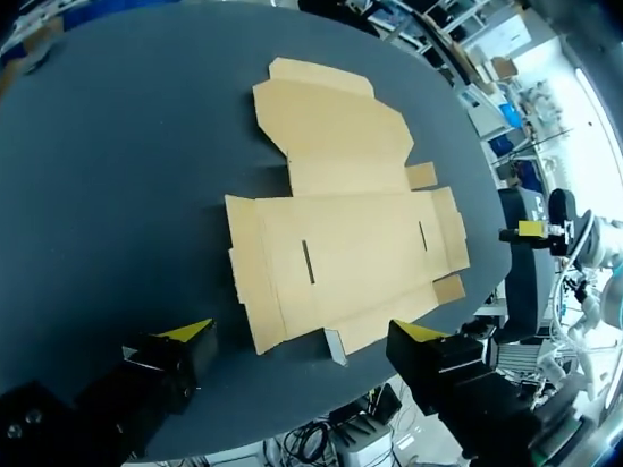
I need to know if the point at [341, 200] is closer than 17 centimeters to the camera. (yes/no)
No
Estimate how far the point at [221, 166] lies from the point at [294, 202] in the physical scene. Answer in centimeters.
8.5 centimeters
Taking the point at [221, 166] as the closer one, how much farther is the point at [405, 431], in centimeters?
90.6 centimeters
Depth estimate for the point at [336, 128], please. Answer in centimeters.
30.0 centimeters
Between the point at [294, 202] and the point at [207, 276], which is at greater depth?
The point at [294, 202]
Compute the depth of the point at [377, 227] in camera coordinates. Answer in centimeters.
29.3 centimeters
